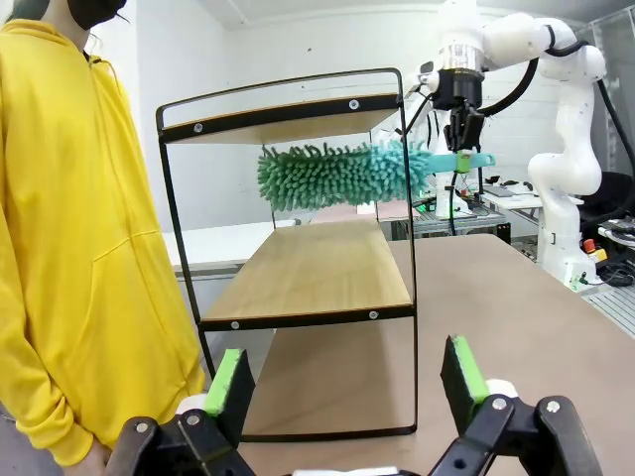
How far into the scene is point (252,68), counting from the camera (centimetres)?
336.4

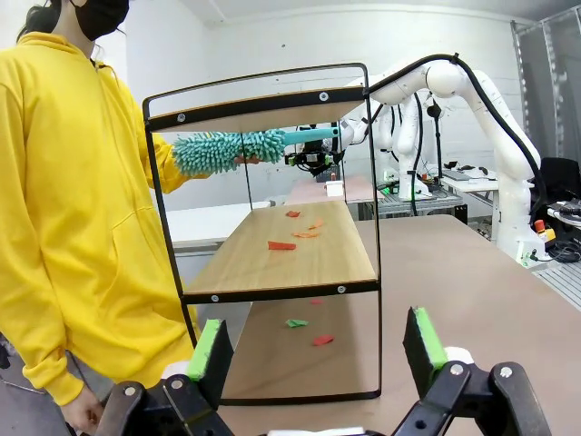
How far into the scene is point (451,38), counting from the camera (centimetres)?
315.9

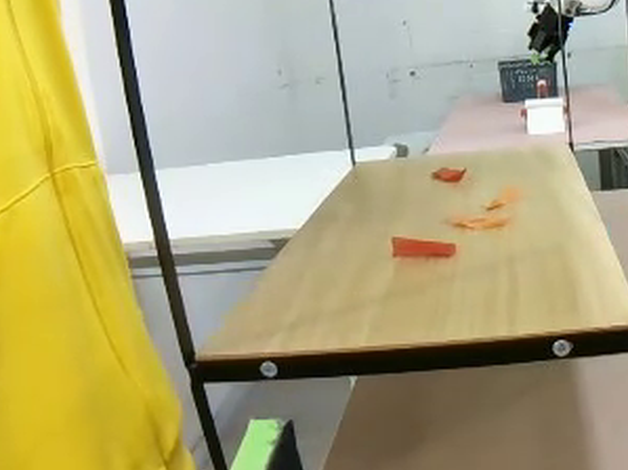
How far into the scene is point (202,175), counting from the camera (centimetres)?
164.5

